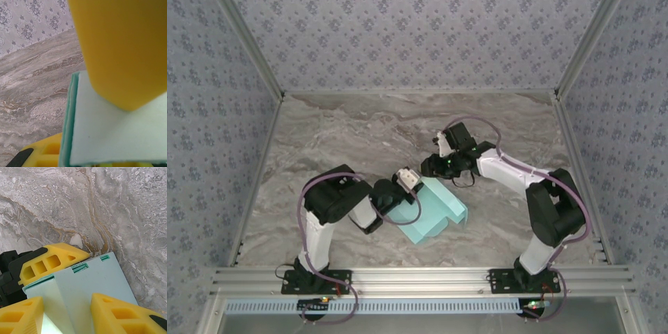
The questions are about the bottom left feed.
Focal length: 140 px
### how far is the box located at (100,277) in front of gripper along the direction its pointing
1.2 inches more.

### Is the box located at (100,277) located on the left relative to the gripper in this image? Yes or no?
no

